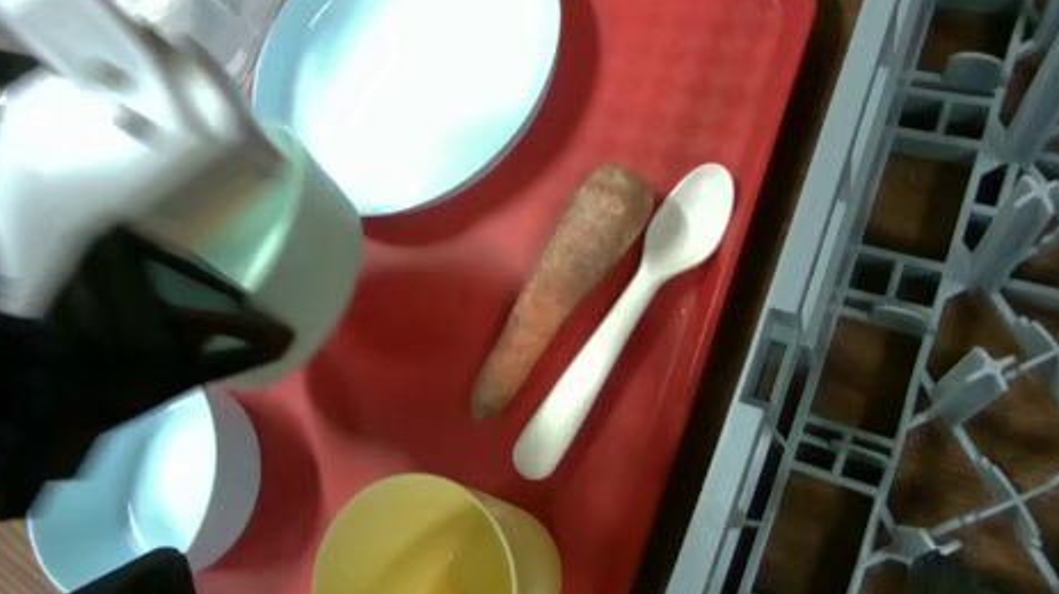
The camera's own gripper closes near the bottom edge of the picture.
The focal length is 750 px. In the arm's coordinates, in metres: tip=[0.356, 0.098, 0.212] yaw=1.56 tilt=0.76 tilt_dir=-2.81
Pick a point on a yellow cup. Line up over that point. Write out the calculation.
Yellow cup: at (435, 572)
Spot straight below the gripper: (681, 556)
Gap right in the image ≈ -0.120 m
Gap up in the image ≈ -0.012 m
Image right, in the arm's axes = (cos(yaw), sin(yaw)) = (cos(1.56), sin(1.56)) = (0.011, 1.000)
Image up, in the arm's axes = (-sin(yaw), cos(yaw)) = (-1.000, 0.011)
Move = gap right × image right + gap up × image up = -0.120 × (0.011, 1.000) + (-0.012) × (-1.000, 0.011) = (0.011, -0.120) m
Target = tip + move = (0.356, 0.098) + (0.011, -0.120) = (0.367, -0.022) m
Distance to move = √(0.011² + (-0.120)²) = 0.121 m
Lined up before the move (within 0.02 m)? 0.121 ≥ 0.02, so no
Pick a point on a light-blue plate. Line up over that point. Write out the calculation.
Light-blue plate: at (405, 65)
Spot straight below the gripper: (681, 556)
Gap right in the image ≈ -0.156 m
Gap up in the image ≈ 0.253 m
Image right, in the arm's axes = (cos(yaw), sin(yaw)) = (cos(1.56), sin(1.56)) = (0.011, 1.000)
Image up, in the arm's axes = (-sin(yaw), cos(yaw)) = (-1.000, 0.011)
Move = gap right × image right + gap up × image up = -0.156 × (0.011, 1.000) + 0.253 × (-1.000, 0.011) = (-0.255, -0.153) m
Target = tip + move = (0.356, 0.098) + (-0.255, -0.153) = (0.101, -0.055) m
Distance to move = √((-0.255)² + (-0.153)²) = 0.297 m
Lined up before the move (within 0.02 m)? 0.297 ≥ 0.02, so no
